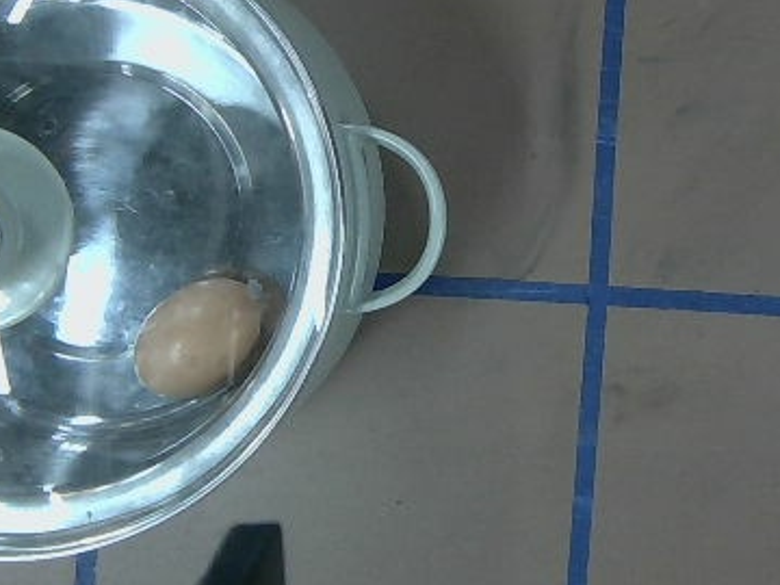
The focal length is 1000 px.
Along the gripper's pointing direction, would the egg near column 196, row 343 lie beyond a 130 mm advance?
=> Yes.
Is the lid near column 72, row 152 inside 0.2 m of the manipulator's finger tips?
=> No.
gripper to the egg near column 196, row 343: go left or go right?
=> Easy: left.
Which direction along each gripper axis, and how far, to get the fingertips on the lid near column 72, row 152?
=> You'd move 201 mm to the left, 40 mm up and 277 mm forward.
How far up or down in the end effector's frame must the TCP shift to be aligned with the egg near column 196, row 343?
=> The gripper's vertical error to the egg near column 196, row 343, expressed in its own frame, is 34 mm down.
